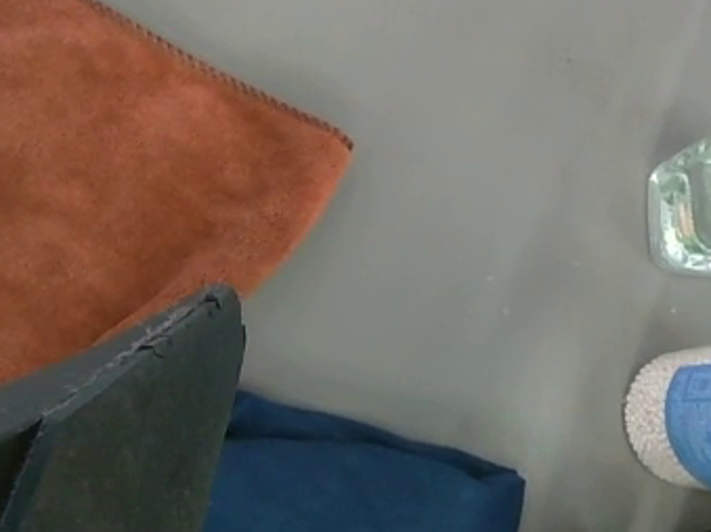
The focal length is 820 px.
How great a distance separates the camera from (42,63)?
0.341 m

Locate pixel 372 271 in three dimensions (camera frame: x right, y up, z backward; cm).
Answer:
(0.8, -0.2, -35.7)

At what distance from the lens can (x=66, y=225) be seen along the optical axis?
0.335 m

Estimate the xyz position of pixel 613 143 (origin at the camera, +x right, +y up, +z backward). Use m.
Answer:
(0.125, 0.059, -0.381)

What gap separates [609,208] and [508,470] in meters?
0.129

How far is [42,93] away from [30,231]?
5.6cm

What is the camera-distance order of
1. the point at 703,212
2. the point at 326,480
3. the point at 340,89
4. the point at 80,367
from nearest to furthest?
the point at 80,367 < the point at 326,480 < the point at 703,212 < the point at 340,89

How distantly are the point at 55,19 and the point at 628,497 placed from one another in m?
0.313

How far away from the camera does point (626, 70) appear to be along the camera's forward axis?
15.31 inches

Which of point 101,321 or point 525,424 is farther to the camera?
point 525,424

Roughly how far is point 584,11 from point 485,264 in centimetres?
14.2

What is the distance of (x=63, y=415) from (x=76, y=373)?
1.4 centimetres

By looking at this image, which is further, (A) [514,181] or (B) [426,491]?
(A) [514,181]

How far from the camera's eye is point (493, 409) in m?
0.353

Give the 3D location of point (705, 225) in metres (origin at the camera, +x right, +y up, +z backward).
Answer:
(0.151, 0.017, -0.338)

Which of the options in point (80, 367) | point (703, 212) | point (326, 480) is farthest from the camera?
point (703, 212)

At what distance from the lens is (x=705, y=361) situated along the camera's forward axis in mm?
306

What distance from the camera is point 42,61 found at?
0.341 meters

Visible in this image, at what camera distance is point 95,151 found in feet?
1.113

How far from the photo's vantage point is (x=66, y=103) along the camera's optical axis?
34.0 cm

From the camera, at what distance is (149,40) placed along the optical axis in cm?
34.8

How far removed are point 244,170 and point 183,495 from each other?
0.227m
